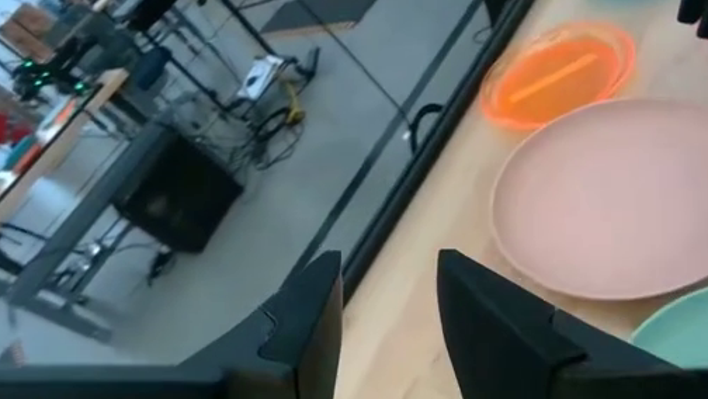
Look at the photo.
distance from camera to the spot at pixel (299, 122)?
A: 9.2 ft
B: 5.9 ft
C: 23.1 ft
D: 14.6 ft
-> A
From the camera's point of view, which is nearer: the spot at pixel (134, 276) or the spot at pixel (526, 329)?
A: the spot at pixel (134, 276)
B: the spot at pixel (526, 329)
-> B
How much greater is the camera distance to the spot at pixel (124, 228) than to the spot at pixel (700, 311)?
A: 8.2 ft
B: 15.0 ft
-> A
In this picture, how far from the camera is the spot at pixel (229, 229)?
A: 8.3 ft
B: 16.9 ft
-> A
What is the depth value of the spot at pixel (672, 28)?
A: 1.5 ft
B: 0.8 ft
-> A
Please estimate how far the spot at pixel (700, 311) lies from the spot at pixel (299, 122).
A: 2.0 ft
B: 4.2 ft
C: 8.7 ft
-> C
